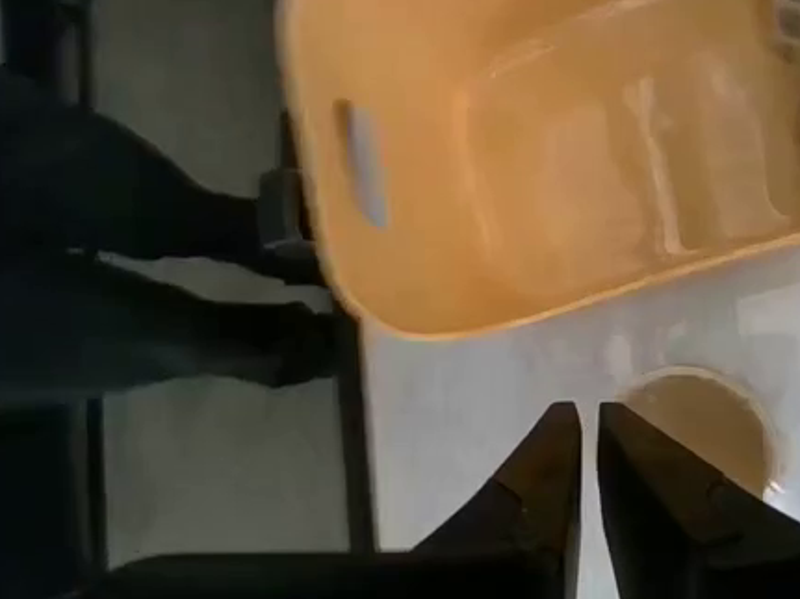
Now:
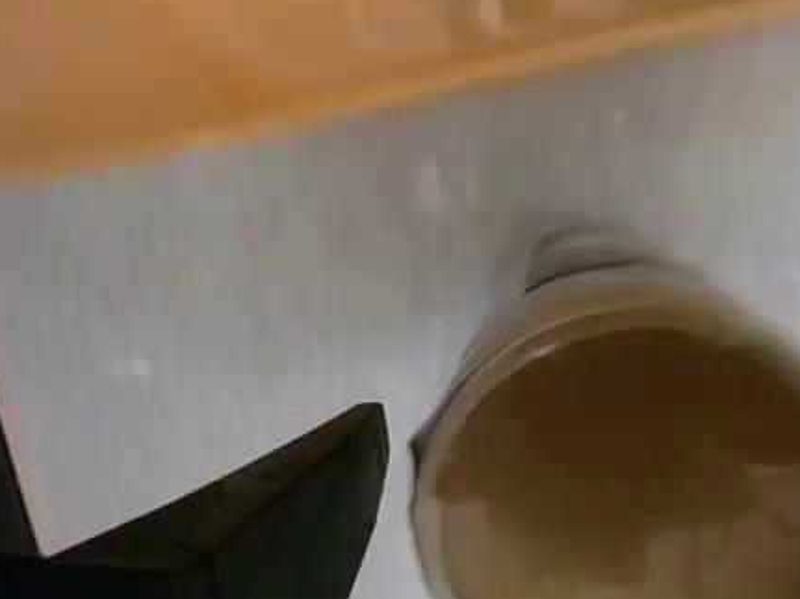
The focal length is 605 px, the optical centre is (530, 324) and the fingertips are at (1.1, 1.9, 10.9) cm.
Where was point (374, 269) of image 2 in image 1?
[579, 396]
